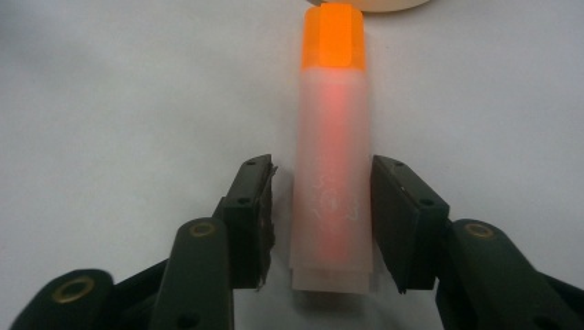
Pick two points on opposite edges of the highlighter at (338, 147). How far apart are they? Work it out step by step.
True span ≈ 2.5 cm
Edges: (296, 147), (368, 147)
Span in the image = 368 − 296 = 72 px
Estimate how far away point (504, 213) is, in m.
0.109
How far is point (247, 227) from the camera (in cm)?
6.8
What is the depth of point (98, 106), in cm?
12.6
